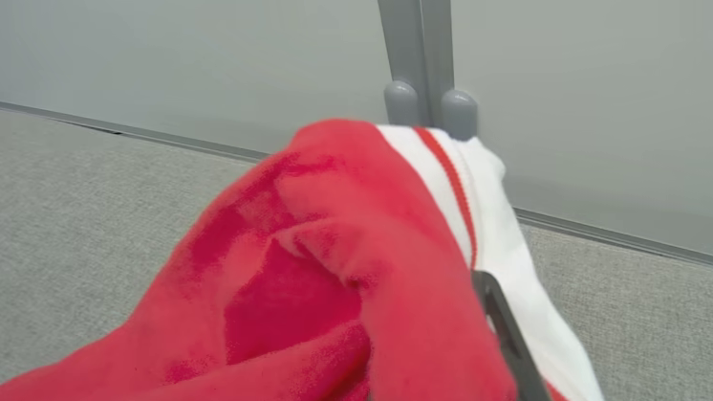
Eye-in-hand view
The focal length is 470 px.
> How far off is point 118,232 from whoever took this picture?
Roughly 28 cm from the viewpoint.
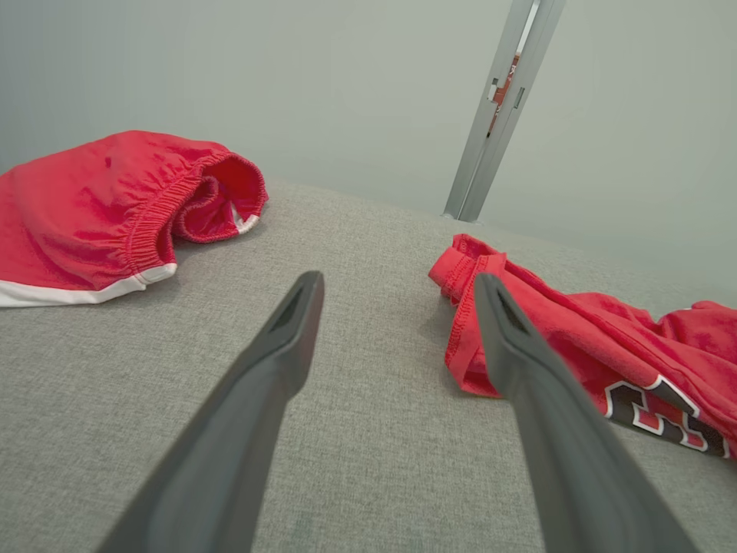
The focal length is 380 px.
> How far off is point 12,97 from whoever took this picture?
Roughly 72 cm from the viewpoint.
